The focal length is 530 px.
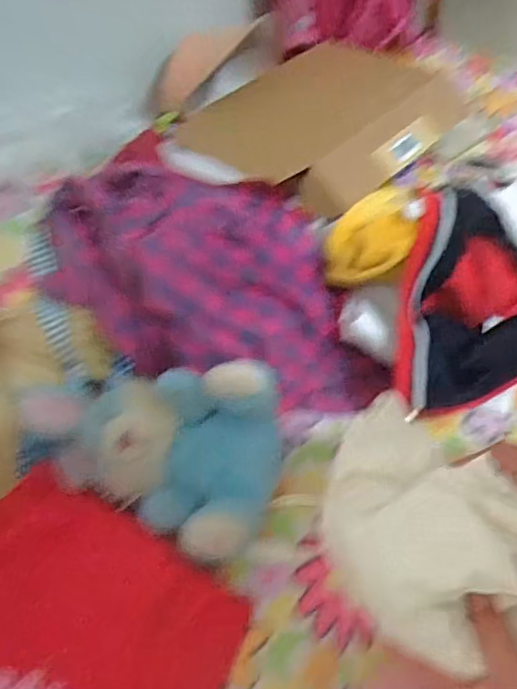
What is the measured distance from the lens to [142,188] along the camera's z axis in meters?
0.615

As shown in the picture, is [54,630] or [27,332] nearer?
[54,630]

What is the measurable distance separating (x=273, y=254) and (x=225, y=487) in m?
0.259

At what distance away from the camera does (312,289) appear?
63.7 cm

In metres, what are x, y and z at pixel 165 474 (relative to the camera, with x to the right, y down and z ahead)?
(-0.098, 0.137, 0.560)

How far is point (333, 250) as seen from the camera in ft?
2.099

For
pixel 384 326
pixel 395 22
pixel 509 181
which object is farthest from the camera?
pixel 395 22

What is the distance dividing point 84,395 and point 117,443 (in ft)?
0.370

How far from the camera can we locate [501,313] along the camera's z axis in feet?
2.129

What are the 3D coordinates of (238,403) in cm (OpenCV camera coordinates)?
(-2.1, 6.3, 57.0)

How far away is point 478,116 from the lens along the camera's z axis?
0.973 m

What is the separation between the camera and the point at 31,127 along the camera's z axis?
0.965m

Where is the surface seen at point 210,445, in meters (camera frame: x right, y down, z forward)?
(-0.051, 0.108, 0.567)

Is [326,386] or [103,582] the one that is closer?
[103,582]

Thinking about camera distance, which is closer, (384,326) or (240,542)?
(240,542)

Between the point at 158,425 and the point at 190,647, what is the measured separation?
221 millimetres

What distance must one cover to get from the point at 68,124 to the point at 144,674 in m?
0.864

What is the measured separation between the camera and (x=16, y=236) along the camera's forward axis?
0.732 metres

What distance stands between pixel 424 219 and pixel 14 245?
536 mm

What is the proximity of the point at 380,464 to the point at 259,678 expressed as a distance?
25.8 cm

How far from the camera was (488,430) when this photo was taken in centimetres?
64.1

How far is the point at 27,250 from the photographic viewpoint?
28.11 inches

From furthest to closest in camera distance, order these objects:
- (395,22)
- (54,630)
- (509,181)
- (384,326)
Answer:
(395,22)
(509,181)
(384,326)
(54,630)
